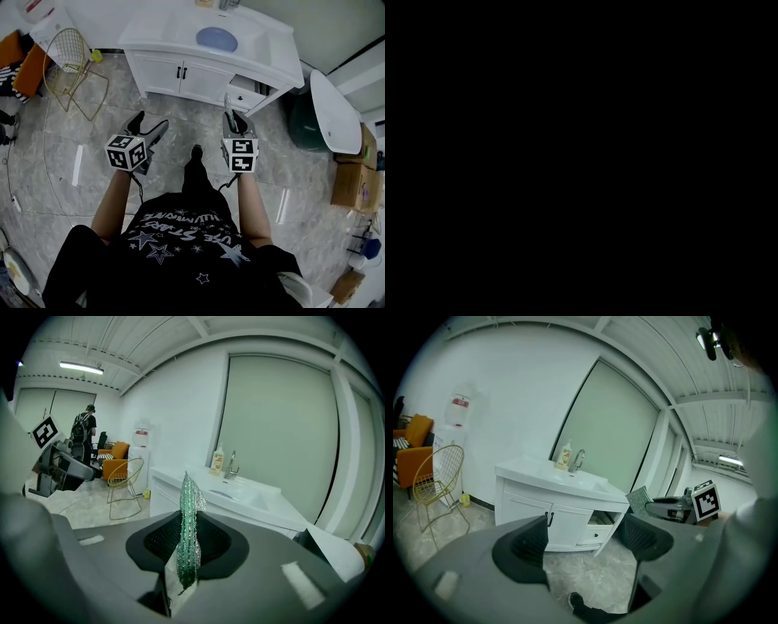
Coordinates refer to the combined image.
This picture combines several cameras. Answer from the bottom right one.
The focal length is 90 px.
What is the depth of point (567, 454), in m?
0.82
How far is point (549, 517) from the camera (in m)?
0.50
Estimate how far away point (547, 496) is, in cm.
46.4
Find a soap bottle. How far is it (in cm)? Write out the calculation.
Position in the image: (566, 456)
Opposite edges: (560, 469), (565, 444)
Size in pixels = √((565 − 560)² + (469 − 444)²) = 25 px
Physical size ≈ 23.5 cm
Depth = focal length × physical size / size in pixels = 90 × 23.5 / 25 = 84.6 cm
